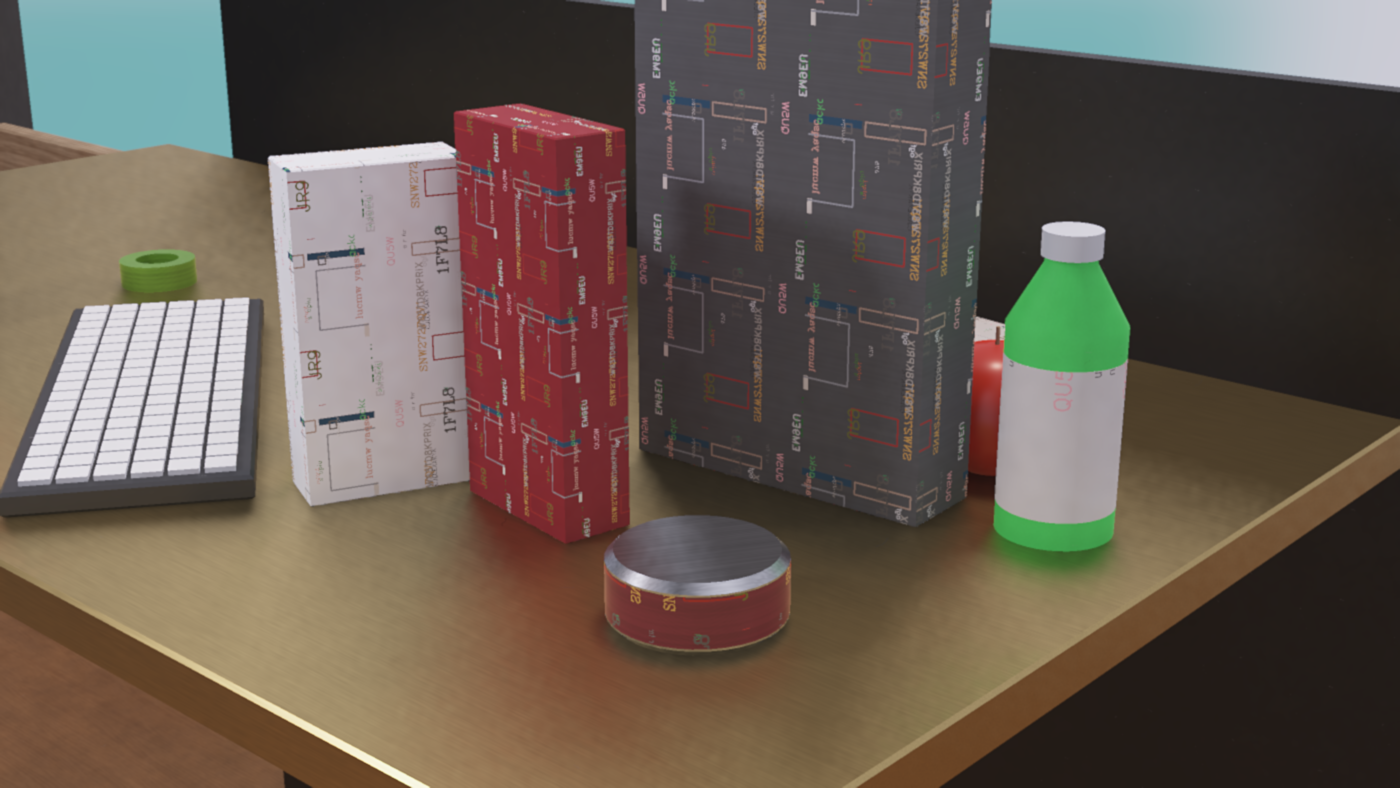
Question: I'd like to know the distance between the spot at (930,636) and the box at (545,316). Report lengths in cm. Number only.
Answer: 24.2

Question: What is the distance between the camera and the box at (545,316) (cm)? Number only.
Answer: 88.9

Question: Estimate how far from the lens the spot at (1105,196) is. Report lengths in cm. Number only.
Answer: 129.0

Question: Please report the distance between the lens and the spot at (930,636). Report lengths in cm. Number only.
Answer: 82.0

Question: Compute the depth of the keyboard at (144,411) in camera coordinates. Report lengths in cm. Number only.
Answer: 106.7

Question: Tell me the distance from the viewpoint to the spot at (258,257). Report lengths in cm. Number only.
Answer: 146.5

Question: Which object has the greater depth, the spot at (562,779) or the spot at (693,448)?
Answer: spot at (693,448)

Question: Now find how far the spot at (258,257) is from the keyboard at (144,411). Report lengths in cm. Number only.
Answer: 41.7

